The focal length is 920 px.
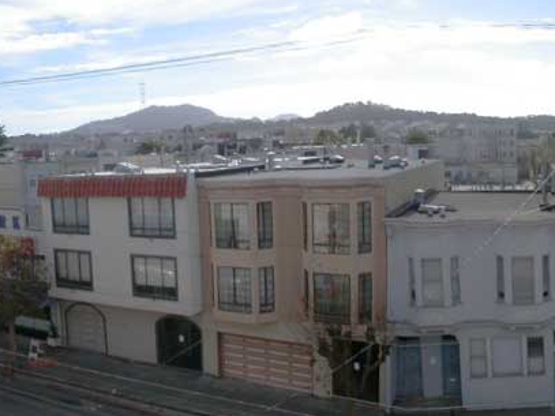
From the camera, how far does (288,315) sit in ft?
87.6

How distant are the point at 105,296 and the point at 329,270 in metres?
8.25

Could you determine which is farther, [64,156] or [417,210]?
[64,156]

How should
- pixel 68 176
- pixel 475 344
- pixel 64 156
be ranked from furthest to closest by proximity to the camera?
1. pixel 64 156
2. pixel 68 176
3. pixel 475 344

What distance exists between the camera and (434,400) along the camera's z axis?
25371 mm

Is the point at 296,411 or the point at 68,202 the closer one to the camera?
the point at 296,411

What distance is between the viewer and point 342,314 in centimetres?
2571

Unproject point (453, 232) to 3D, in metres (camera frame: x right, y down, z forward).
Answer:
(4.66, 0.65, 24.78)

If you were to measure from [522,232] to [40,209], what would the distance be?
16831 millimetres

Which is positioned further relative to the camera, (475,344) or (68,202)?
(68,202)

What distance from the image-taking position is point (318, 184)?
25.6m

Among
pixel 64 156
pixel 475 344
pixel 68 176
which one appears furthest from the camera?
pixel 64 156

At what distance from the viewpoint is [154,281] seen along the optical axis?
2869 cm

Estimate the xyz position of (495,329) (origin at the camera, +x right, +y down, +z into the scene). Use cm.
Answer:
(582, 325, 2499)

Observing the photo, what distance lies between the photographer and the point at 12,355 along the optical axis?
99.2ft

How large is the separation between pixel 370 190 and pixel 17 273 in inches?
495

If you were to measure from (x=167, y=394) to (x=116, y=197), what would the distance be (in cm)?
644

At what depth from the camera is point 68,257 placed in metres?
30.9

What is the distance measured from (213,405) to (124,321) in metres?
6.09

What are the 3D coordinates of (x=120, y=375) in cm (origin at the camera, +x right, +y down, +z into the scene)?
(-492, 522, 2874)

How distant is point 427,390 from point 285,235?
5.84 meters

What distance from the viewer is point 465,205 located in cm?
2881

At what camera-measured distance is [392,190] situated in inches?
1052
